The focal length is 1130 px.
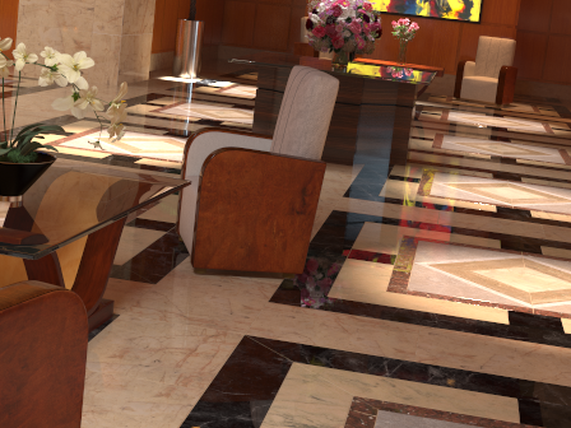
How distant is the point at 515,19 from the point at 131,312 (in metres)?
13.5

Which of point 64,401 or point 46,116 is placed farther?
point 46,116

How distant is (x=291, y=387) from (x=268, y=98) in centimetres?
577

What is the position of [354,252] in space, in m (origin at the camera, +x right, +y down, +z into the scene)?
(0.37, 0.20, 5.99)

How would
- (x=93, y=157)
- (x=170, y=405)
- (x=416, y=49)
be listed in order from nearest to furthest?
(x=170, y=405) < (x=93, y=157) < (x=416, y=49)

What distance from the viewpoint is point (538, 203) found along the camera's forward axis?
824 cm

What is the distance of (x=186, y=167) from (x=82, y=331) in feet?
9.93

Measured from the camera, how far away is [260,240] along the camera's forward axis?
204 inches

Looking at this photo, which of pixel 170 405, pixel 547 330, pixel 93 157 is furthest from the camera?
pixel 93 157

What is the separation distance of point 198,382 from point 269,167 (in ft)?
5.00

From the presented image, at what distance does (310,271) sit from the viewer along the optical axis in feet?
18.0

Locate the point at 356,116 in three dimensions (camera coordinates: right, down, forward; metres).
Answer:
(0.56, -0.78, 8.94)

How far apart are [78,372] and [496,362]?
2153mm

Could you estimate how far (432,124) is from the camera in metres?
12.9

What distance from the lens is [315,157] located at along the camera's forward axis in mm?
5238

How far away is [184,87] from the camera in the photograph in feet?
46.0

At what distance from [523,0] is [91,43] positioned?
870 cm

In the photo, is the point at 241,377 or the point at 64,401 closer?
the point at 64,401

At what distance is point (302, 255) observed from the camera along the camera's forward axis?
5.24 m

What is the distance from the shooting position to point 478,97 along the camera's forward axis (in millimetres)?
16272

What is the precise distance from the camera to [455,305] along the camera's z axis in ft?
17.0

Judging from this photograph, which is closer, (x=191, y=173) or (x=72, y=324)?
(x=72, y=324)

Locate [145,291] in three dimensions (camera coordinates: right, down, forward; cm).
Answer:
(-60, 33, 484)
